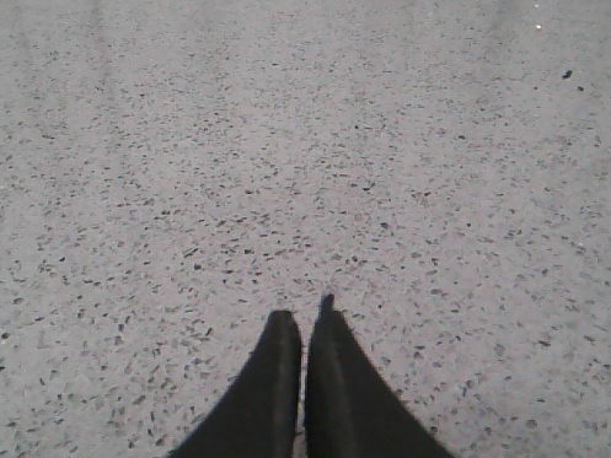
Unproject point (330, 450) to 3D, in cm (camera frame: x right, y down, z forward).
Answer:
(0.3, 2.9, 8.3)

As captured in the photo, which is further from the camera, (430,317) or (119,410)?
(430,317)

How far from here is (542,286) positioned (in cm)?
19.3

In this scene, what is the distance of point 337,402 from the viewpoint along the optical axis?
0.08 m

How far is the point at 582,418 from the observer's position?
0.517 ft

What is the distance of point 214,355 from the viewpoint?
17.5 cm

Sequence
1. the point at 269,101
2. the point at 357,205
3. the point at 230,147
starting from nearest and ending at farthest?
1. the point at 357,205
2. the point at 230,147
3. the point at 269,101

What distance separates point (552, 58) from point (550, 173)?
0.397ft

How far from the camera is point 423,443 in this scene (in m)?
0.07

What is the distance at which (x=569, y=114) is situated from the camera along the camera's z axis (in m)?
0.28

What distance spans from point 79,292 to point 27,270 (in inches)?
0.90

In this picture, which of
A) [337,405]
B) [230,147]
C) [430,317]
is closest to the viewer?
[337,405]

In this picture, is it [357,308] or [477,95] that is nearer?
[357,308]

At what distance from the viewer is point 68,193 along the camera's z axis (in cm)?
23.7

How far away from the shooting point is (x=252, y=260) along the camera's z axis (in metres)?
0.20

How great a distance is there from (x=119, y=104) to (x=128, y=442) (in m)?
0.19

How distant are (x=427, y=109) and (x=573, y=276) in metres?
0.12

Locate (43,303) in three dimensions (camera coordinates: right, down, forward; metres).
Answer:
(-0.081, 0.023, 0.191)

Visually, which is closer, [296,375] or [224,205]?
[296,375]

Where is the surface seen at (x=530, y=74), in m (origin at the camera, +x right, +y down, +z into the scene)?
(0.118, -0.082, 0.316)

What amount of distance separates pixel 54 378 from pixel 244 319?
54mm

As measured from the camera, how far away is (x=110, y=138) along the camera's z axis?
270 millimetres

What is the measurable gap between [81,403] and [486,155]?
0.18 meters
